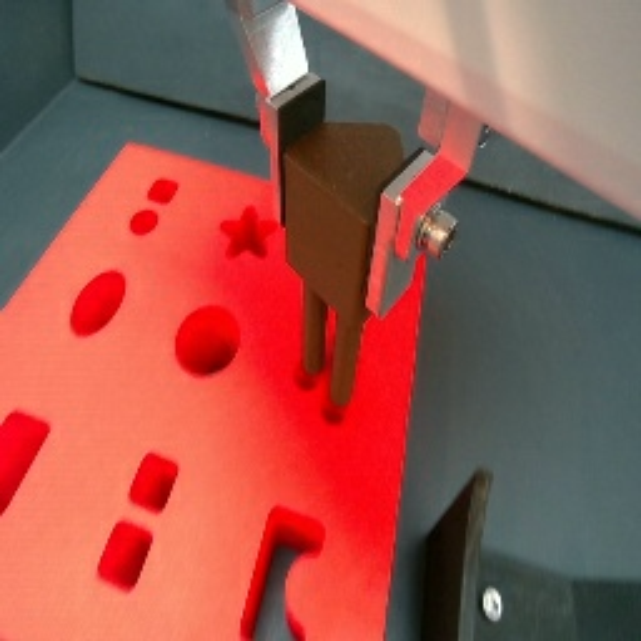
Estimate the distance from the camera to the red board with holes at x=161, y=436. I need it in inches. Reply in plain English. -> The camera sees the red board with holes at x=161, y=436 at a depth of 7.5 inches.
